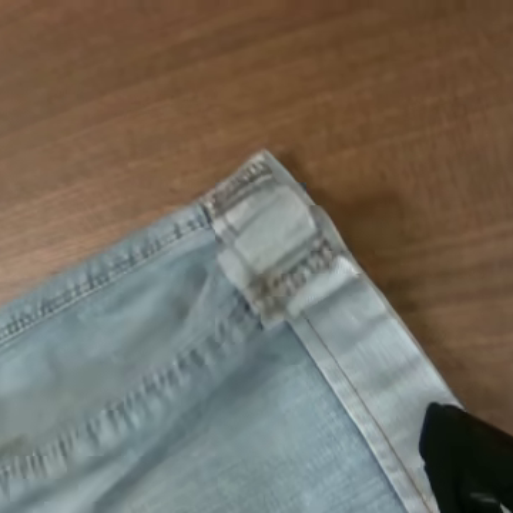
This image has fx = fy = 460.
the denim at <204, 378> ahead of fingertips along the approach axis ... 8.9 centimetres.
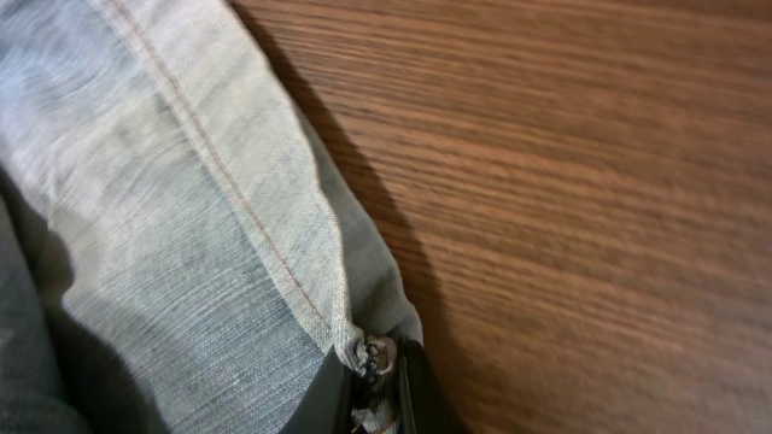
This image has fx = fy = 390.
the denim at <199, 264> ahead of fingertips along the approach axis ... 2.9 centimetres.
